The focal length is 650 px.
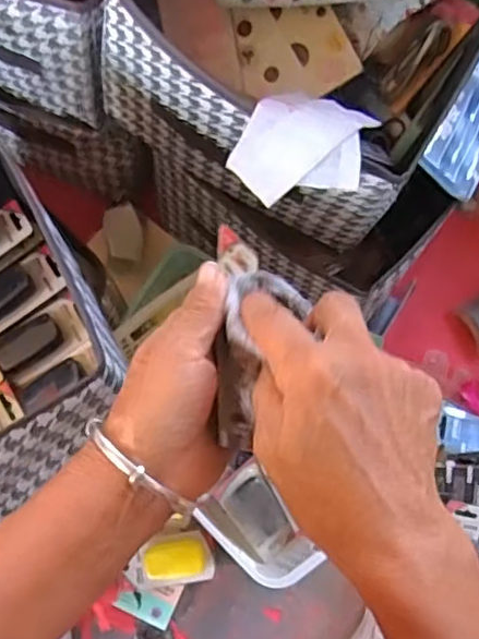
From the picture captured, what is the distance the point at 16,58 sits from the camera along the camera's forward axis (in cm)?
65.8

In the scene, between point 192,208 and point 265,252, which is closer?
point 265,252

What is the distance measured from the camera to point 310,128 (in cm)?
49.3

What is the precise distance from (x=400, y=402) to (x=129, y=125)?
0.484m

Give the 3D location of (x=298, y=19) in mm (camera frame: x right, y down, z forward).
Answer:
(51, -262, 604)

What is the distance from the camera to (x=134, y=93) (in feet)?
1.970

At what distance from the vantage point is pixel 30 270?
633 millimetres

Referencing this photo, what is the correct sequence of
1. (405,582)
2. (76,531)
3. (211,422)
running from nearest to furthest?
1. (405,582)
2. (76,531)
3. (211,422)

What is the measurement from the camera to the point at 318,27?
603 millimetres

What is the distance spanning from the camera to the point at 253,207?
648 millimetres

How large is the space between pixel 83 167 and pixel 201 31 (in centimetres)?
26.4

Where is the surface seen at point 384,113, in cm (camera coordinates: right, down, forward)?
(13.6, -19.1, 64.2)

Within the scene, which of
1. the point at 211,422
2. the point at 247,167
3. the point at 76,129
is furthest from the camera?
the point at 76,129

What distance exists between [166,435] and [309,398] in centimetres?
6.9

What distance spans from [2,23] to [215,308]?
1.450 feet

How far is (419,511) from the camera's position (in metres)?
0.248

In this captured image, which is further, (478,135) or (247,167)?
(478,135)

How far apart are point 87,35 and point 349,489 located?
0.504m

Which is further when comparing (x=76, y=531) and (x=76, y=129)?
(x=76, y=129)

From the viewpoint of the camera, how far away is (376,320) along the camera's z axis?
753 mm

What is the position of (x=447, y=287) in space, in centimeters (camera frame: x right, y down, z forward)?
(26.4, -3.9, 85.0)

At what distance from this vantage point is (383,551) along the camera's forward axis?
0.239m
